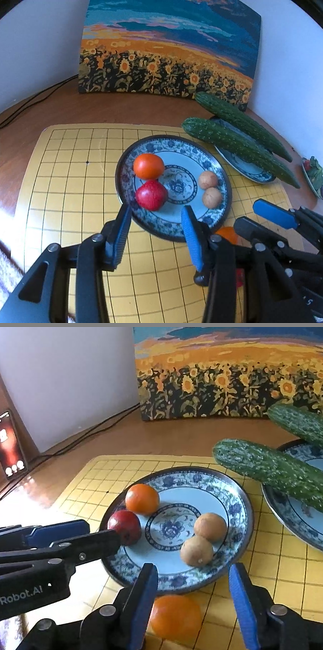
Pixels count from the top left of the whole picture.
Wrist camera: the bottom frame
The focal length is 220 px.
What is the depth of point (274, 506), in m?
0.184
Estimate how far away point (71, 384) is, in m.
0.383
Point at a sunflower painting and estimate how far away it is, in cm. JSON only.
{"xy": [265, 362], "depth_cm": 28.5}
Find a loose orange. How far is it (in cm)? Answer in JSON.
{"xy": [176, 617], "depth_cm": 12.7}
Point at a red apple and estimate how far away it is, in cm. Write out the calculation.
Position in the image: (125, 526)
Opposite edges: (113, 512), (138, 539)
Span in the image = √((138 - 113)² + (539 - 512)²) = 37 px
Physical span ≈ 3.3 cm
Depth = focal length × physical span / span in the image = 220 × 3.3 / 37 = 19.6 cm
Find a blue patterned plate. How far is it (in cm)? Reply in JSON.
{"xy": [230, 490], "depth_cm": 21.8}
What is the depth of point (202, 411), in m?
0.364
